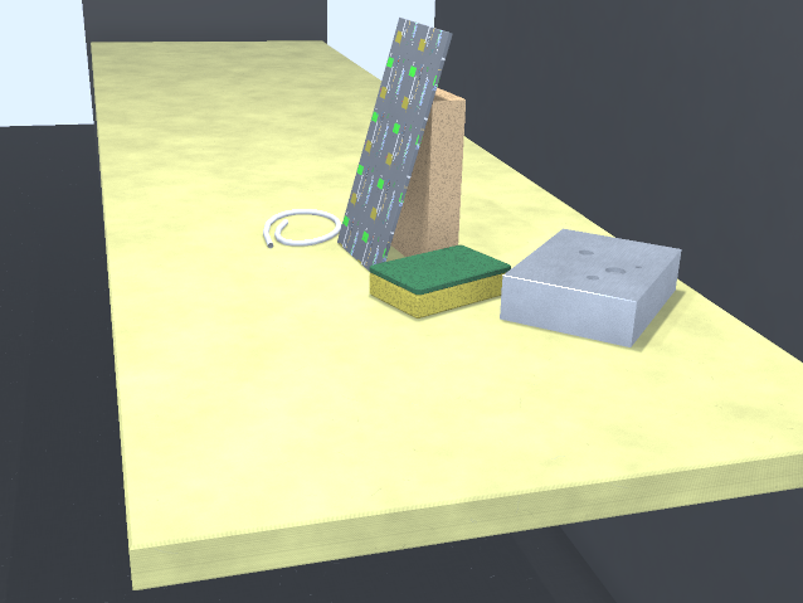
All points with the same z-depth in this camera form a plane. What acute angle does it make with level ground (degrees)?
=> 68 degrees
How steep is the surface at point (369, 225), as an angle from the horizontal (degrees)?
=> 74 degrees
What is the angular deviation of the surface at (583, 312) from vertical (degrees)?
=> 0 degrees
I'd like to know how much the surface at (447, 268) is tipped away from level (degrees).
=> 0 degrees
